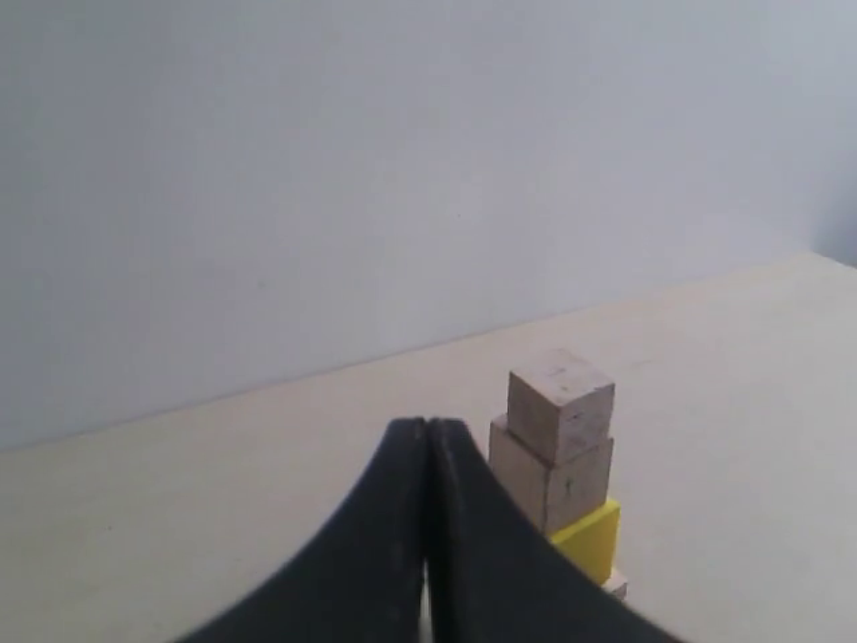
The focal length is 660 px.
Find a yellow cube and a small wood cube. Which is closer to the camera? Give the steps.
Yellow cube: pixel (587, 541), depth ≈ 37.9 cm
Small wood cube: pixel (560, 395), depth ≈ 33.1 cm
Depths: 33.1 < 37.9
Closer to the camera: small wood cube
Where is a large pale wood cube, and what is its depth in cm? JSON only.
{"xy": [555, 496], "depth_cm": 34.8}
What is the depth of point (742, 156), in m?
0.903
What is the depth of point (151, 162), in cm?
60.1
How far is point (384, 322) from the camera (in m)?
0.775
